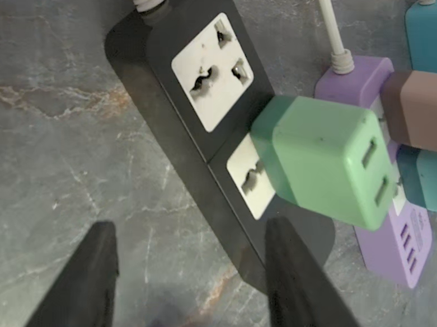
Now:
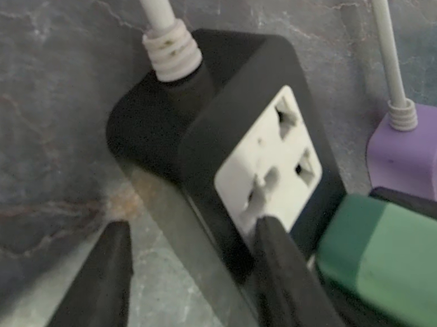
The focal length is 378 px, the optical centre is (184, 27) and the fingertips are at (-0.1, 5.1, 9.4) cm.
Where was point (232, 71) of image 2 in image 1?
out of view
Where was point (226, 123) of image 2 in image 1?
[178, 31]
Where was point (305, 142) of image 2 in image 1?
[239, 54]
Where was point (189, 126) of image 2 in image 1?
[153, 30]
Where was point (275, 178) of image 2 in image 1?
[216, 73]
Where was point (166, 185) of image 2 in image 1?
[139, 68]
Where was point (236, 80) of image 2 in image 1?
[184, 4]
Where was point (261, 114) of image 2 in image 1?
[204, 29]
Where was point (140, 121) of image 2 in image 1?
[124, 34]
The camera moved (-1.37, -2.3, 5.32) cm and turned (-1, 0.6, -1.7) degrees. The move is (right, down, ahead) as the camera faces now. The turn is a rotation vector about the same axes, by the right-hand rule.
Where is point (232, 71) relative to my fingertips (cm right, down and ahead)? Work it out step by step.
Same point in image 1: out of view, so can't triangulate
Depth by eye: about 9.3 cm
Right of the camera = (x - centre x) * depth / focal length = (232 - 184) * 9.3 / 378 = 1.2 cm
Down from the camera = (y - centre y) * depth / focal length = (71 - 27) * 9.3 / 378 = 1.1 cm
From the fingertips = (right, down, depth) - fingertips = (1.2, 1.1, 9.3) - (-0.1, 5.1, 9.4) = (1.3, -4.0, -0.1) cm
Between the fingers? no
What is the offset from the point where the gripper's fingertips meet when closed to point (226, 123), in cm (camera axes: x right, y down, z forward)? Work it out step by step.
Same point in image 1: (178, 31)
Lens distortion: small
With the camera's turn undone = (178, 31) rotated by (1, -0.6, 1.7) degrees = (174, 24)
Shift in y = 24 - 123 = -99 px
Pixels from centre = 24 - 27 = -3 px
Depth = (focal length * move down - pixels from centre * move ahead) / shift = (378 * (-2.3) - (-3) * 5.32) / (-99) = (-869.4 - (-15.96)) / (-99) = -853.44 / (-99) = 8.6 cm
Right of the camera = (x - centre x) * depth / focal length = (226 - 184) * 8.6 / 378 = 1.0 cm
Down from the camera = (y - centre y) * depth / focal length = (123 - 27) * 8.6 / 378 = 2.2 cm
From the fingertips = (right, down, depth) - fingertips = (1.0, 2.2, 8.6) - (-0.1, 5.1, 9.4) = (1.1, -2.9, -0.8) cm
Between the fingers? no
